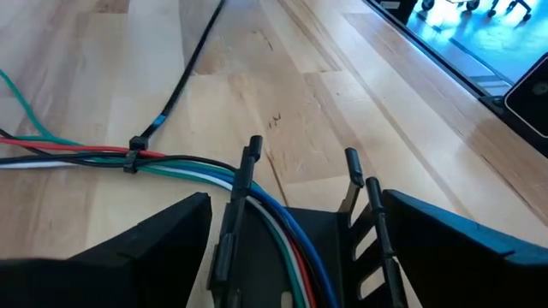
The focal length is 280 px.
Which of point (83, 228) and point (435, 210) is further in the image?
point (83, 228)

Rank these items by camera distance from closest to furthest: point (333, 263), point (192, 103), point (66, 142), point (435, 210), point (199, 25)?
point (435, 210)
point (333, 263)
point (66, 142)
point (192, 103)
point (199, 25)

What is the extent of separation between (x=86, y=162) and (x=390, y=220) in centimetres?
15.4

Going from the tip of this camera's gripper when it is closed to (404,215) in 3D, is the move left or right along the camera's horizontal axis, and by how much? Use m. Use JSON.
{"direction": "right", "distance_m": 0.033}

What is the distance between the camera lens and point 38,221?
0.433 ft

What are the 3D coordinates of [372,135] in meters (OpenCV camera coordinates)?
(0.066, -0.014, 0.192)

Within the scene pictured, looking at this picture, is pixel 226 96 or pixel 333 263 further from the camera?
pixel 226 96

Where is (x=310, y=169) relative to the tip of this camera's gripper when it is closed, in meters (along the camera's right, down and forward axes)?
(0.010, -0.011, 0.058)

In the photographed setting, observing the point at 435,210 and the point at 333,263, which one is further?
the point at 333,263

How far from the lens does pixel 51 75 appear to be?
200 millimetres

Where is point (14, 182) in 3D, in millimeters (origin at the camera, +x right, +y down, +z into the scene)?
(-137, 14, 143)

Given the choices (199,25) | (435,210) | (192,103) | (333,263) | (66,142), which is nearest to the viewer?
(435,210)

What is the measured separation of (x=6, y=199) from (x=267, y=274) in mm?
136

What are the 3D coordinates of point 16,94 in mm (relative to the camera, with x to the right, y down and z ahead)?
(-174, -41, 184)

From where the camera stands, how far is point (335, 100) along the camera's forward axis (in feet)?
0.699

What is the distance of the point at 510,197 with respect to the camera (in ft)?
0.547

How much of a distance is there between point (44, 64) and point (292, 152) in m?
0.200

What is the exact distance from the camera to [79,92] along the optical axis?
0.191 m

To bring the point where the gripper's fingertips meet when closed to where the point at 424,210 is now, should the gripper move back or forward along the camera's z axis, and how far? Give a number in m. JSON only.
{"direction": "back", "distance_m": 0.026}

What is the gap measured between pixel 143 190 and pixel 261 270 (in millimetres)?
78

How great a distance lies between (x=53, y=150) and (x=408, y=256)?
18.5 cm

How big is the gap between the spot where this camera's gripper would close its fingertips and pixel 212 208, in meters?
0.056

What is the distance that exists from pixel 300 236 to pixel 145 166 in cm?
9.2

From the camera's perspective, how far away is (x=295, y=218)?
13.0 cm

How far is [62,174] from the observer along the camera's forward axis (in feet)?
0.489

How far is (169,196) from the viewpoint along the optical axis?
14.7 centimetres

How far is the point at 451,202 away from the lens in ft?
0.526
